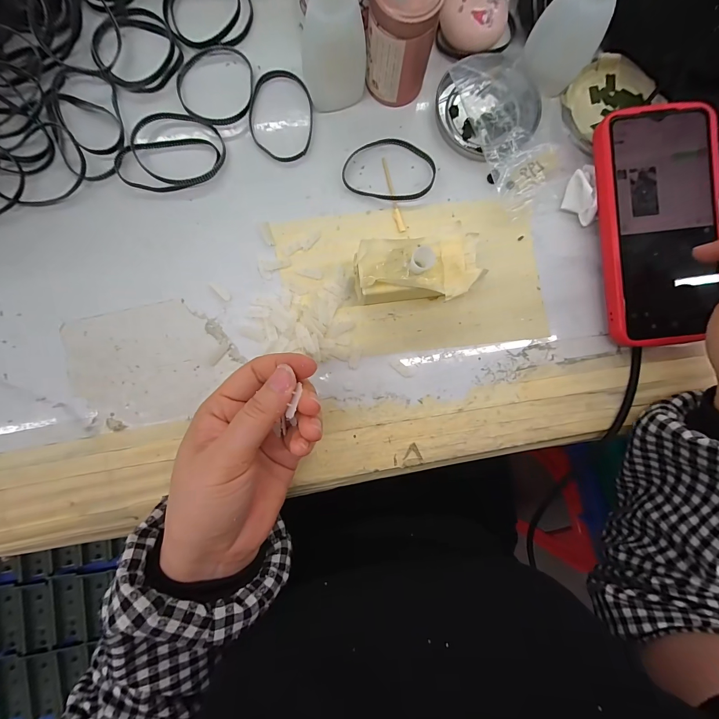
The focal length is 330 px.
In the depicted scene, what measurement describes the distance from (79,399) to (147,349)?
61 mm

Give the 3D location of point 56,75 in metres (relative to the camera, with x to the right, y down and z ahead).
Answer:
(-0.222, -0.208, 0.244)

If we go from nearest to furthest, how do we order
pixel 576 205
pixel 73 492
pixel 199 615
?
pixel 199 615 < pixel 73 492 < pixel 576 205

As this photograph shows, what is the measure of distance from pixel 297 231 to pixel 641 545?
0.36m

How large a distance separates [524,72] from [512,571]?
485mm

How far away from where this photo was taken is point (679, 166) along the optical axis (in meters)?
0.24

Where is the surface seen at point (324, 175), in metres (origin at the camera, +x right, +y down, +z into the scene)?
(-0.026, -0.140, 0.254)

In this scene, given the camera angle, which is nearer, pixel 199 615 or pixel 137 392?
pixel 199 615

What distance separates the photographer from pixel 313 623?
0.37 metres

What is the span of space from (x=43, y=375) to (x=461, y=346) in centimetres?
30.7

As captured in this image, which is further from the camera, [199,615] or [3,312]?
[3,312]

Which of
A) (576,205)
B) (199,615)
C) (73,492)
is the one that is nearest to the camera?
(199,615)

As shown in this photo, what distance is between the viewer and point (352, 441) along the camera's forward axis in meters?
0.25

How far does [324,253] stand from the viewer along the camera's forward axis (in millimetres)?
252

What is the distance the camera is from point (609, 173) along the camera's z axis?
0.784 ft

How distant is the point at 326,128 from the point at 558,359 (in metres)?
0.25

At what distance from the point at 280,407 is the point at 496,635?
0.38 metres

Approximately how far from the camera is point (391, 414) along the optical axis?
0.819 feet

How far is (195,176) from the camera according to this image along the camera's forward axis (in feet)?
0.80

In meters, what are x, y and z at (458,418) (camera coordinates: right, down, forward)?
(0.075, 0.044, 0.251)

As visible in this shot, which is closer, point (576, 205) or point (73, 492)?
point (73, 492)

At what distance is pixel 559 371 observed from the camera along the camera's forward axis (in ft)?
0.83

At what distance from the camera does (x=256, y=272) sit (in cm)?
24.8
